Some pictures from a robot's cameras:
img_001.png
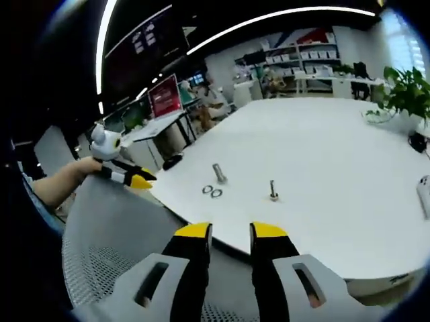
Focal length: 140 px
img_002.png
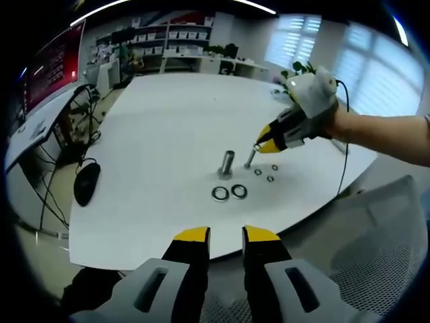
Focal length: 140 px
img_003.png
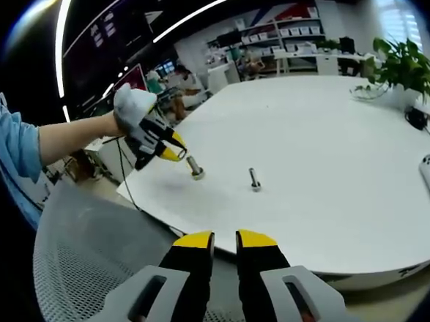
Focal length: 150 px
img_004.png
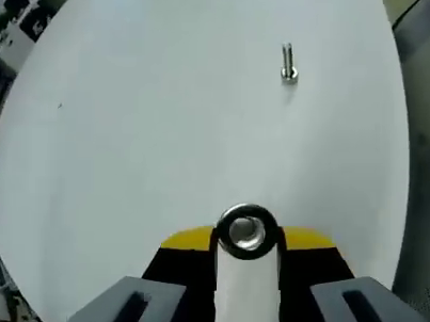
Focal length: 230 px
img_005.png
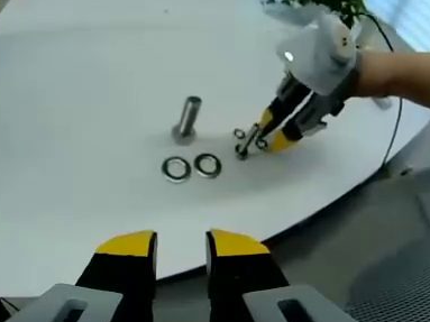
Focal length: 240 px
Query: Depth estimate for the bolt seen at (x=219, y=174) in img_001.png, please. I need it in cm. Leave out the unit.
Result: 43
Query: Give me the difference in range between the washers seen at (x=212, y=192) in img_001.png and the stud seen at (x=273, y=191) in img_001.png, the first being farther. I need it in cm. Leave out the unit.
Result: 11
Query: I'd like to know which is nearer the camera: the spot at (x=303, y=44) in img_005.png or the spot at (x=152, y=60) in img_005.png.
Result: spot at (x=303, y=44) in img_005.png
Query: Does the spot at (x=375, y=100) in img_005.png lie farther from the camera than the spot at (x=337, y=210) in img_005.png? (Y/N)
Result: Y
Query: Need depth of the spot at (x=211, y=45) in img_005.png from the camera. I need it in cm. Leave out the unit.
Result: 50
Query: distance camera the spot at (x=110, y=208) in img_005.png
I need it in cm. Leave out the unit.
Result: 24
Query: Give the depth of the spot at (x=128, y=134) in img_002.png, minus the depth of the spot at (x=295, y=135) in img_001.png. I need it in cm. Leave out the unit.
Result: -17
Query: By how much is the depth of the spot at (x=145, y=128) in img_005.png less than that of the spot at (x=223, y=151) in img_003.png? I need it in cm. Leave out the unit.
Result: 18
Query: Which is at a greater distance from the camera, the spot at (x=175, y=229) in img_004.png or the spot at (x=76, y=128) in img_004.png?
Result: spot at (x=76, y=128) in img_004.png
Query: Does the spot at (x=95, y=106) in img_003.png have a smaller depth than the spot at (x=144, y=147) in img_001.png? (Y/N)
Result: N
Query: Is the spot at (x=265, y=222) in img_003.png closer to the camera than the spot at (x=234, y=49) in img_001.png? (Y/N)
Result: Y
